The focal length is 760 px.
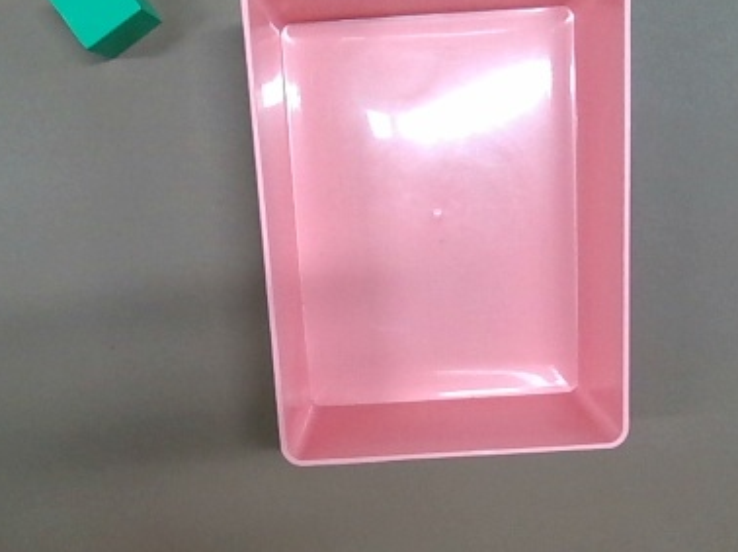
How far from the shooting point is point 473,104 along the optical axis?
57.7 centimetres

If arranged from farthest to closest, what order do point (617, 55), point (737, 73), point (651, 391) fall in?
point (651, 391) → point (737, 73) → point (617, 55)

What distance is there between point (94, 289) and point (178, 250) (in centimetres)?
7.6

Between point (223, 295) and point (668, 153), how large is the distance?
36.3cm

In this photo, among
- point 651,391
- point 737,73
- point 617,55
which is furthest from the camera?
point 651,391

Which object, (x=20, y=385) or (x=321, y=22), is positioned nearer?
(x=321, y=22)

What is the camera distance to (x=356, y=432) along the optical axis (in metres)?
0.562

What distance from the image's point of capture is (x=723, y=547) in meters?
0.626

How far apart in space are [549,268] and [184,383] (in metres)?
0.308

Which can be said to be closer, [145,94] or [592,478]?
[145,94]

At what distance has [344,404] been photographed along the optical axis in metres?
0.615

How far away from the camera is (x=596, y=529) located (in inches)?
24.67

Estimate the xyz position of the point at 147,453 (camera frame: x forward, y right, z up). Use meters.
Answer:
(0.626, -0.185, -0.149)

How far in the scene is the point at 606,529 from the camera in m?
0.626

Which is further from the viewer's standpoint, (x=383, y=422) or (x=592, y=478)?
(x=592, y=478)

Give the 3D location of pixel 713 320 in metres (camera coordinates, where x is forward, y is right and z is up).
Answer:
(0.597, 0.277, -0.036)

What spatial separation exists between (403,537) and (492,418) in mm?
146

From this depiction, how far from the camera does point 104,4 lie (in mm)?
526

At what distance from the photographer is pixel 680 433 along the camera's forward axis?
612 millimetres

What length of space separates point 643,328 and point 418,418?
195 mm

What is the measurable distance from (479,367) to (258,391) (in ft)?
0.592

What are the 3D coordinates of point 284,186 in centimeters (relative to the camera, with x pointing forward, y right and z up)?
(55.9, -6.2, 6.5)

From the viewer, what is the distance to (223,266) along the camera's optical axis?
0.600 metres
